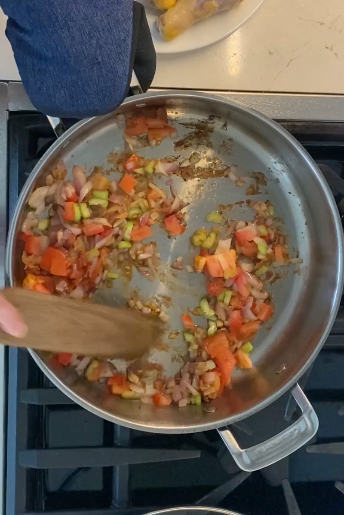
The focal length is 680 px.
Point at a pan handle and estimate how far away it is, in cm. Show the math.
Pixel: (277, 441)
Edges: (236, 461), (315, 414)
Apparent span = √((315 - 236)² + (461 - 414)²) = 92 px
Actual span ≈ 8.6 cm
Depth = focal length × actual span / apparent span = 680 × 8.6 / 92 = 63.6 cm
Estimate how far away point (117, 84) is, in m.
0.55
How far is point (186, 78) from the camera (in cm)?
65.1
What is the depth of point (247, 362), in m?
0.71
